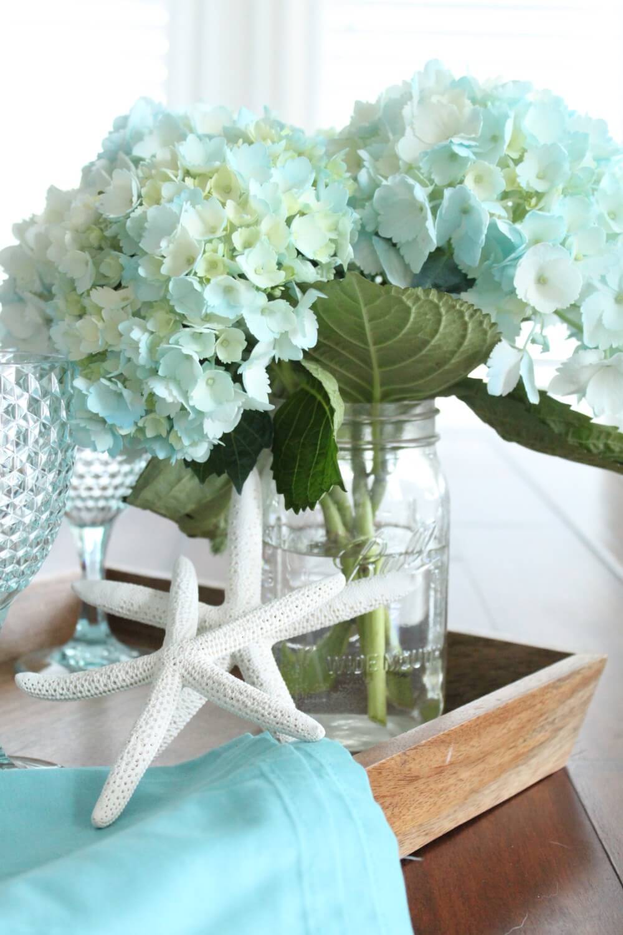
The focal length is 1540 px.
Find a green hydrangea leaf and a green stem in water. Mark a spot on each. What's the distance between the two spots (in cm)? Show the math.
Green hydrangea leaf: at (397, 340), depth ≈ 69.5 cm
Green stem in water: at (377, 615), depth ≈ 76.2 cm
Gap across the image ≈ 13.1 cm
Depth gap = 76.2 − 69.5 = 6.7 cm
Distance = √(gap across the image² + depth gap²) = √(13.1² + 6.7²) = 14.7 cm
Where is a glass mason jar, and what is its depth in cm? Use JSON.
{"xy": [367, 543], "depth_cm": 76.4}
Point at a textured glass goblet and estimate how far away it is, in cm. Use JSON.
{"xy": [91, 545], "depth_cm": 93.7}
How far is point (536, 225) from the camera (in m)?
0.680
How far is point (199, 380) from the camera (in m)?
0.657
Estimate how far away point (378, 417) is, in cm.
74.9
